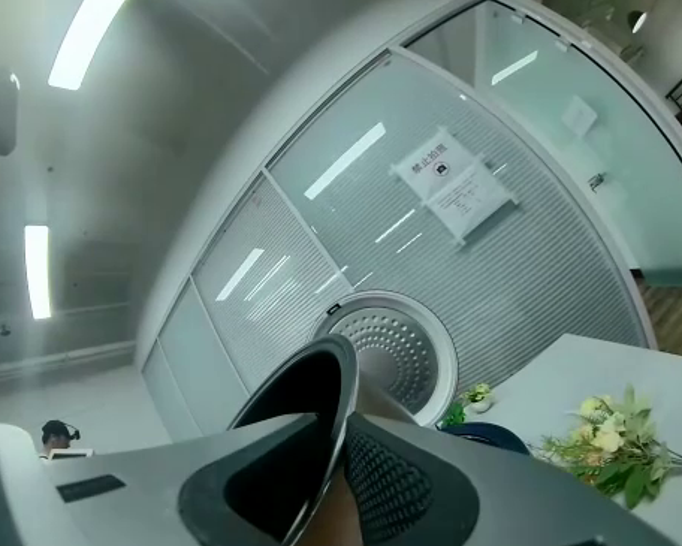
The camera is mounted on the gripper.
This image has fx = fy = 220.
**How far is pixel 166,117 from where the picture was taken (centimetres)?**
Around 147.2 centimetres.

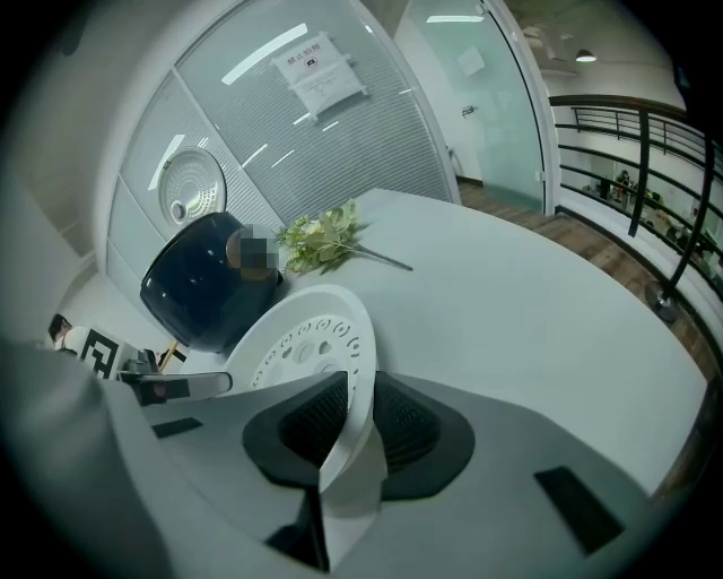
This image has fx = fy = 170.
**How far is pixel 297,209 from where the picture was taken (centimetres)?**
Around 99.4 centimetres.

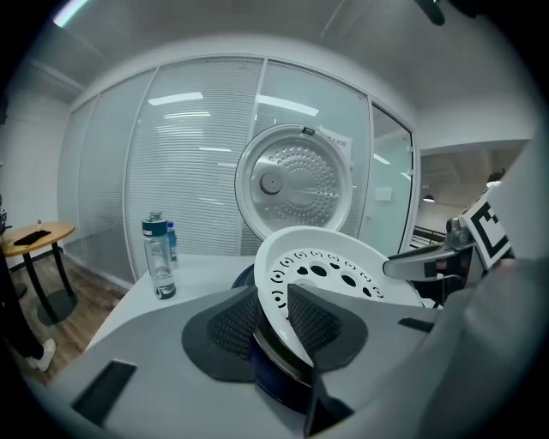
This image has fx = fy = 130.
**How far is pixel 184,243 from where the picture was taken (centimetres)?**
Around 88.4 centimetres.

